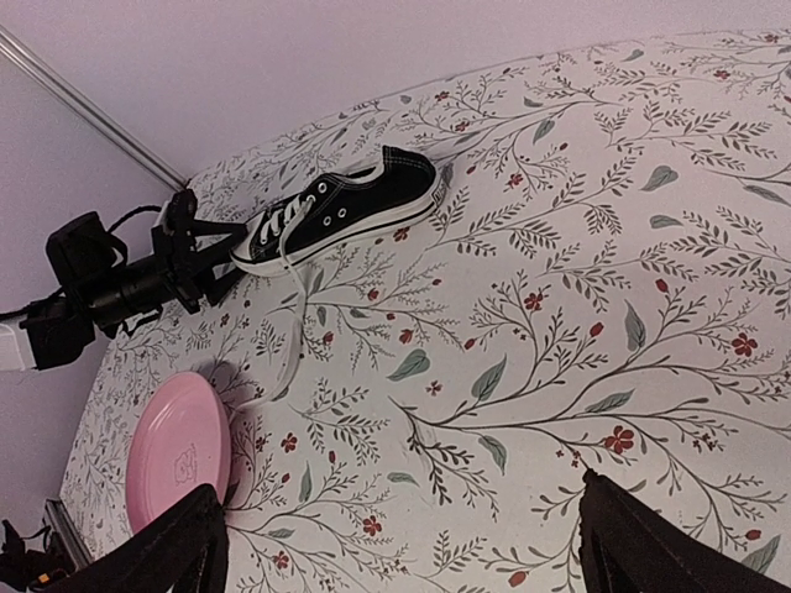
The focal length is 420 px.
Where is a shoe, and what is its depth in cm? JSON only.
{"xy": [386, 197], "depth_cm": 34.8}
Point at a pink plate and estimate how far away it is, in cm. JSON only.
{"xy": [179, 454], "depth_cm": 37.8}
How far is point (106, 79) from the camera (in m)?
0.57
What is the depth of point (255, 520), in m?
0.30
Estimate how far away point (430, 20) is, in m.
0.40
